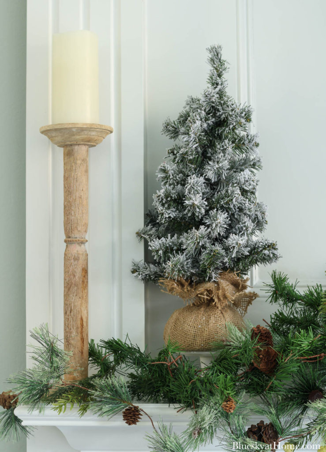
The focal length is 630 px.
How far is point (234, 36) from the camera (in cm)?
121.6
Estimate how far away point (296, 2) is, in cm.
122.4
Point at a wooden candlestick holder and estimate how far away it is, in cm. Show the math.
Location: (76, 231)
Edge pixels: (76, 125), (76, 379)
Apparent size = 379 - 125 = 254 px
True size: about 43.3 cm
Distance = focal length * true size / apparent size = 630 * 43.3 / 254 = 107.4 cm
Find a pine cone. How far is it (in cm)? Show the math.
Location: (265, 359)
Edge pixels: (264, 348), (267, 374)
Apparent size = sqrt((267 - 264)^2 + (374 - 348)^2) = 26 px
True size: about 4.1 cm
Distance = focal length * true size / apparent size = 630 * 4.1 / 26 = 99.3 cm
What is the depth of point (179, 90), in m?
1.219
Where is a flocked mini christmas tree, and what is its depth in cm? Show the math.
Location: (207, 201)
Edge pixels: (200, 303), (218, 45)
Apparent size = sqrt((218 - 200)^2 + (303 - 45)^2) = 259 px
True size: about 44.5 cm
Distance = focal length * true size / apparent size = 630 * 44.5 / 259 = 108.2 cm
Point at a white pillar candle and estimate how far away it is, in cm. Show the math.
Location: (75, 77)
Edge pixels: (74, 122), (76, 32)
Apparent size = sqrt((76 - 74)^2 + (122 - 32)^2) = 90 px
True size: about 15.3 cm
Distance = focal length * true size / apparent size = 630 * 15.3 / 90 = 107.1 cm
